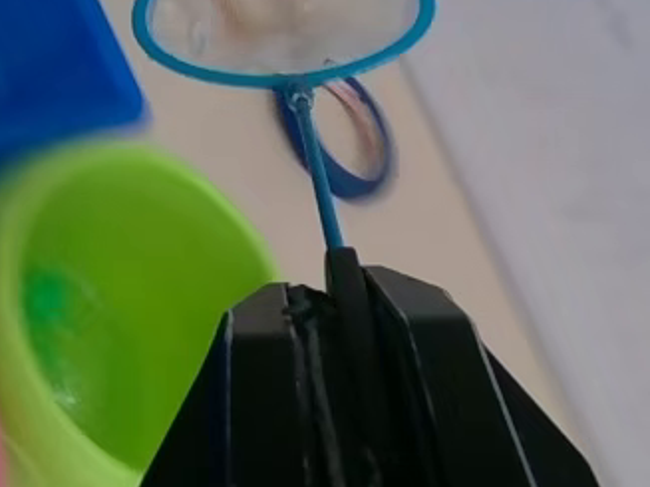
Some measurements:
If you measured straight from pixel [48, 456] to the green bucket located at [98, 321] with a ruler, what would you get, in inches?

3.3in

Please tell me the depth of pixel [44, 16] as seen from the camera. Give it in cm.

27.9cm

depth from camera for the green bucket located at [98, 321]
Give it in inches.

10.4in

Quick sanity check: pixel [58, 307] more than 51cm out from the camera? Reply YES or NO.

NO

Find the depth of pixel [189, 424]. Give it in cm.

6.6cm

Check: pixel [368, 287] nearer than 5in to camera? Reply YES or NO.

YES

